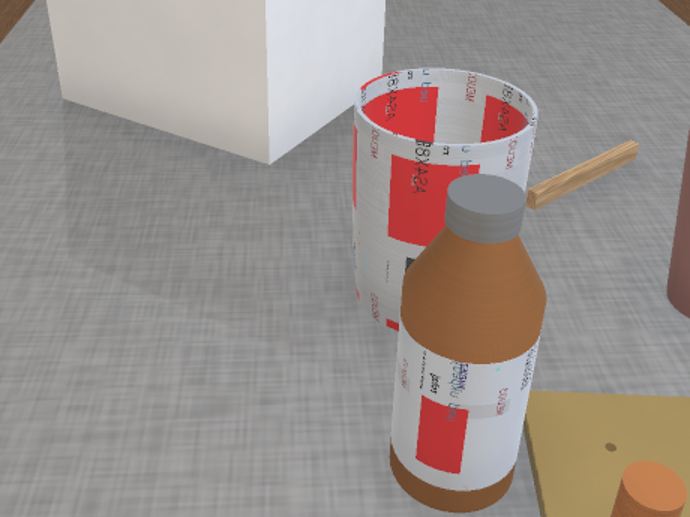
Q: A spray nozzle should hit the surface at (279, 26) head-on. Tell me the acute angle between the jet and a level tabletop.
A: 0°
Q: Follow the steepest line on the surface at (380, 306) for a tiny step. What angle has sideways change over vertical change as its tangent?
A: 5°
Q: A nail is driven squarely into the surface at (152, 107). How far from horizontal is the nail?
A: 0°
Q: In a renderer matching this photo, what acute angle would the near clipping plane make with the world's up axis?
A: 36°
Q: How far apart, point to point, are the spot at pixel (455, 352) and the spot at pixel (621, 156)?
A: 0.374 m
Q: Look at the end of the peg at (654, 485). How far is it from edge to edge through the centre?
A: 0.023 m
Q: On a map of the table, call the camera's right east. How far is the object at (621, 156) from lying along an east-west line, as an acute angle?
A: 40°
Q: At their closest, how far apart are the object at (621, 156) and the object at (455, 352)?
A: 0.212 m
